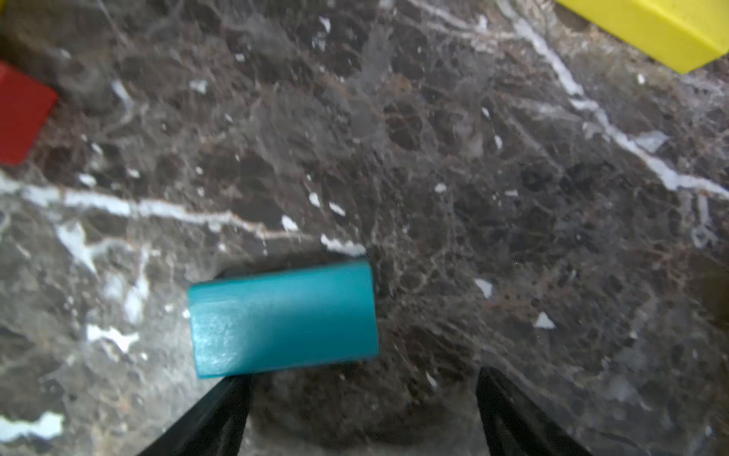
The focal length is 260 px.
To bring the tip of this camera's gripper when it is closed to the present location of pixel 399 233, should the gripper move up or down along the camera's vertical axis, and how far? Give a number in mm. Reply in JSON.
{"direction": "up", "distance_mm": 51}

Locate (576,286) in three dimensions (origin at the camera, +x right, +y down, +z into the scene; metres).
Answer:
(0.088, 0.020, 0.105)

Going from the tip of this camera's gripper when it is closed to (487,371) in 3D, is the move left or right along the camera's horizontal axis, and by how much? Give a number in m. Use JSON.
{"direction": "right", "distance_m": 0.044}

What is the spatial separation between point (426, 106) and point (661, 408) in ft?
0.495

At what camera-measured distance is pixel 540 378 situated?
0.103 m

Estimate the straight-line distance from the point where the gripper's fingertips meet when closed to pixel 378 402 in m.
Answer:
0.014

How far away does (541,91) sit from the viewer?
0.105 metres

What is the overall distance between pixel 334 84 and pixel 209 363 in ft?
0.337

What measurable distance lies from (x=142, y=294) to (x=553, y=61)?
7.23 inches

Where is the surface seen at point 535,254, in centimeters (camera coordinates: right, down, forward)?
(7.1, 0.8, 10.4)

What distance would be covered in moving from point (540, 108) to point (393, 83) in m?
0.061

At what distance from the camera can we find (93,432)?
9.5cm

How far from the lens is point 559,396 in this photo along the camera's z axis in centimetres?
10.4

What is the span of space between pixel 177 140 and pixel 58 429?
10.9 cm

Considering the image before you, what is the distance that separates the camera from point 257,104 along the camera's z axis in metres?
0.099

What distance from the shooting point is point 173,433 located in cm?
6.4

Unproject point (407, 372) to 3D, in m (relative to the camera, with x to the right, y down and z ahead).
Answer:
(0.018, 0.051, 0.101)

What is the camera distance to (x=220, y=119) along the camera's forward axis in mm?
98

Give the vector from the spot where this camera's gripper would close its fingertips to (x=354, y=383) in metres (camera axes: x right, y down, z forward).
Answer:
(-0.003, 0.003, 0.005)

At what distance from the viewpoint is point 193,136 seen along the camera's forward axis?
0.321ft

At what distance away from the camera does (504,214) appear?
0.103m

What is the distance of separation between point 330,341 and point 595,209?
116 mm
